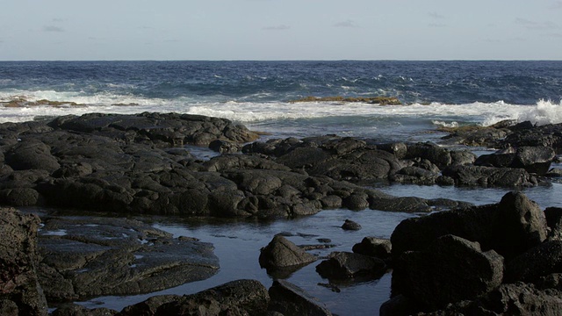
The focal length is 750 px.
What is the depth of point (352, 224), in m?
13.281
